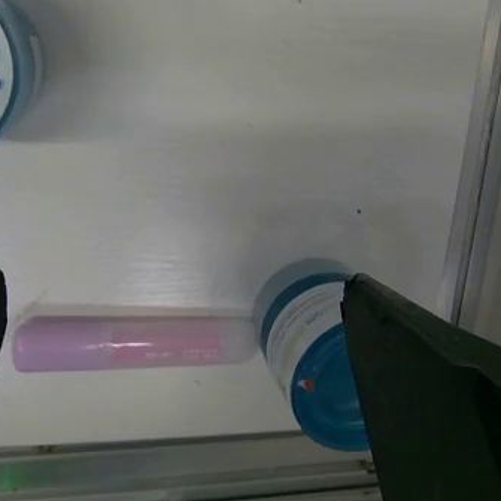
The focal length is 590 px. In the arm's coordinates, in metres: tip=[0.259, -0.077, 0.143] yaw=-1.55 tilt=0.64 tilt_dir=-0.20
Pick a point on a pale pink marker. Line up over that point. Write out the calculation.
Pale pink marker: at (48, 343)
Going straight down, the gripper lands at: (139, 181)
Error right in the image ≈ -0.046 m
Error up in the image ≈ -0.074 m
Image right, in the arm's axes = (cos(yaw), sin(yaw)) = (cos(-1.55), sin(-1.55)) = (0.021, -1.000)
Image up, in the arm's axes = (-sin(yaw), cos(yaw)) = (1.000, 0.021)
Move = error right · image right + error up · image up = -0.046 · (0.021, -1.000) + (-0.074) · (1.000, 0.021) = (-0.075, 0.044) m
Goal = tip + move = (0.259, -0.077) + (-0.075, 0.044) = (0.184, -0.033) m
Length of the move = √((-0.075)² + 0.044²) = 0.087 m
Lined up already (within 0.02 m)? 0.087 ≥ 0.02, so no
